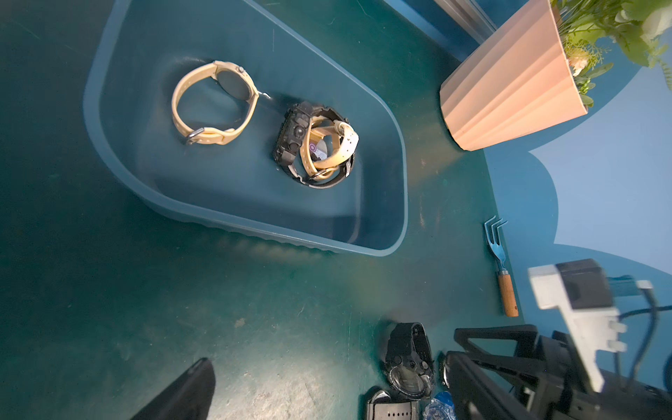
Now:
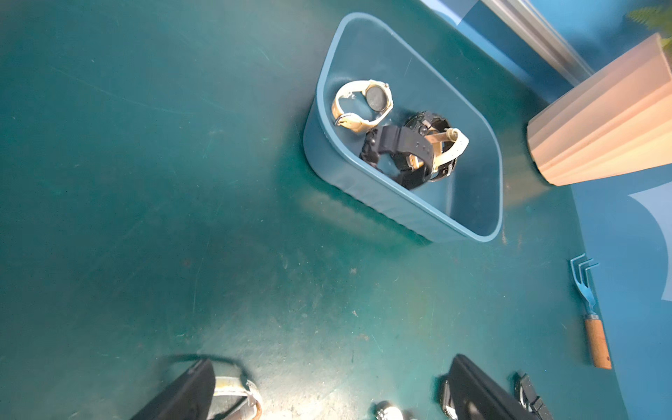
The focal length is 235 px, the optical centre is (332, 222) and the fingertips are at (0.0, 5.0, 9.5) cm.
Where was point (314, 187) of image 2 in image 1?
[162, 228]
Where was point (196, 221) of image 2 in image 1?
out of view
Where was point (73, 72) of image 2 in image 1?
out of view
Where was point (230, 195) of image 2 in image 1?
[2, 284]
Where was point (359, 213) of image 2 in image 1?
[240, 244]
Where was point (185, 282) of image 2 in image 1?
out of view
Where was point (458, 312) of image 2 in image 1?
[378, 317]
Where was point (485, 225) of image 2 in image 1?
[392, 228]
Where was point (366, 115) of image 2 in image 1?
[230, 109]
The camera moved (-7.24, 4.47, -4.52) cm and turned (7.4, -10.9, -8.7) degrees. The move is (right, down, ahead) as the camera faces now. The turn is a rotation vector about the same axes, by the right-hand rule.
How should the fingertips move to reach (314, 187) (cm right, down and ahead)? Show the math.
Same point in image 1: (162, 228)
Lens distortion: small
With the camera's turn undone = (162, 228) rotated by (-7.4, 10.9, 8.7) degrees = (221, 236)
Disparity in x = 221 - 314 = -93 px
Pixels from centre = 221 - 332 = -111 px
Depth = (focal length * move right - pixels from centre * move ahead) / disparity = (235 * (-7.24) - (-111) * (-4.52)) / (-93) = (-1701.4 - 501.72) / (-93) = -2203.12 / (-93) = 23.7 cm
Right of the camera = (x - centre x) * depth / focal length = (314 - 332) * 23.7 / 235 = -1.8 cm
Down from the camera = (y - centre y) * depth / focal length = (187 - 222) * 23.7 / 235 = -3.5 cm
Offset = (right, down, depth) - fingertips = (-1.8, -3.5, 23.7) - (0.0, 5.0, 9.5) = (-1.8, -8.5, 14.2) cm
Between the fingers? no
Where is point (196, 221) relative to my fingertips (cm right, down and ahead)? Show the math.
Same point in image 1: out of view, so can't triangulate
Estimated depth ≈ 18.3 cm
Right of the camera = (x - centre x) * depth / focal length = (196 - 332) * 18.3 / 235 = -10.6 cm
Down from the camera = (y - centre y) * depth / focal length = (221 - 222) * 18.3 / 235 = -0.1 cm
Offset = (right, down, depth) - fingertips = (-10.6, -0.1, 18.3) - (0.0, 5.0, 9.5) = (-10.6, -5.1, 8.8) cm
Between the fingers? no
